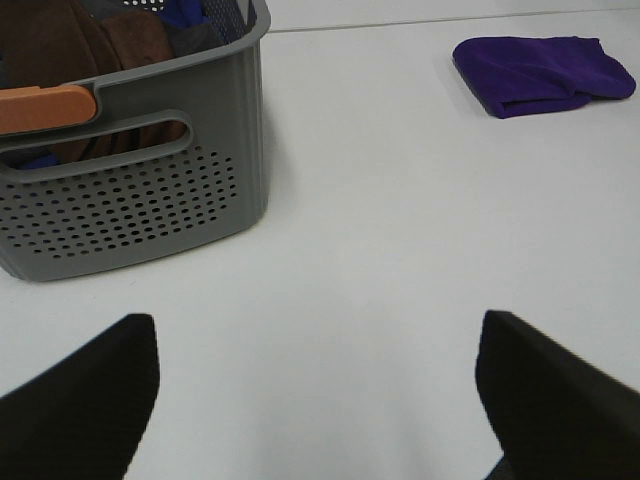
- Aligning with the orange handle at (30,109). Lateral correction? Vertical correction? (in m)
- Left 0.157m and up 0.031m
- Give the horizontal offset in the image from the fingertips to the grey basket at (94,215). (in m)
- Left 0.160m
- How far does the TCP still need to travel forward to reach the level of the grey basket at (94,215)? (in m)
- 0.242m
